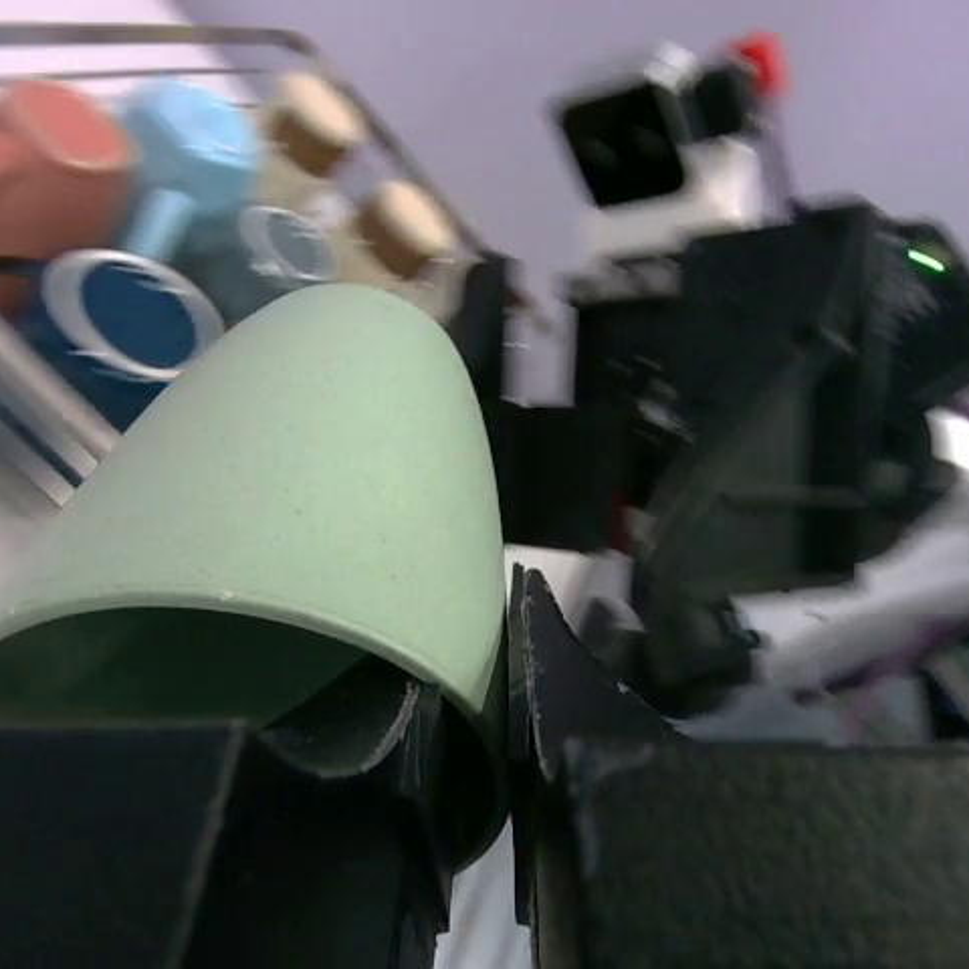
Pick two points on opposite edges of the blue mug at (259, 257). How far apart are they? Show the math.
True span ≈ 7.2 cm
Endpoints: (199, 284), (322, 229)
Span in pixels = √((322 − 199)² + (284 − 229)²) = 135 px
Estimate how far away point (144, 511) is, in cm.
9.3
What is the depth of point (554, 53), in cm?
67.7
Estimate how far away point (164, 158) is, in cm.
39.0
